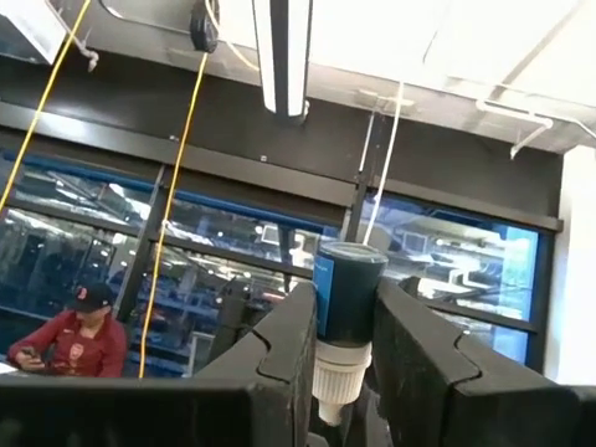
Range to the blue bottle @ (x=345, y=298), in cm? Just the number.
9.5
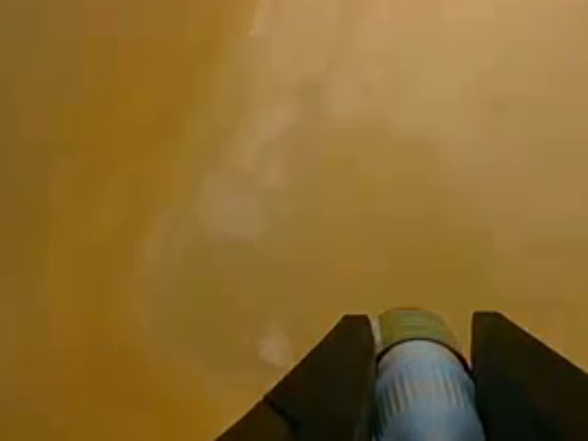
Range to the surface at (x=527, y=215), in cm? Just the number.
14.9
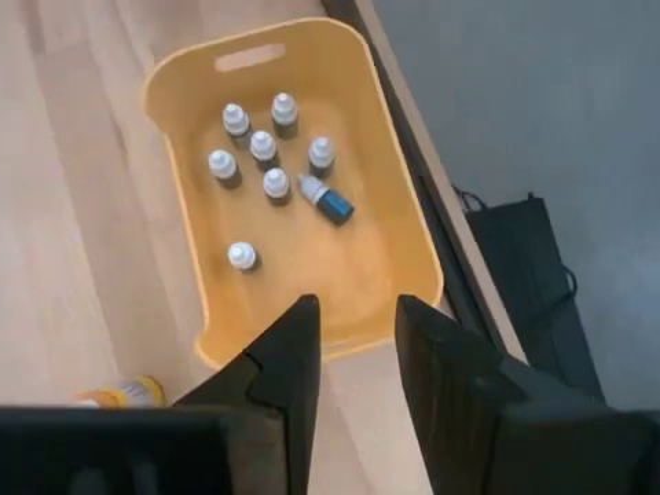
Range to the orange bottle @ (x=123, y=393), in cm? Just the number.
26.0
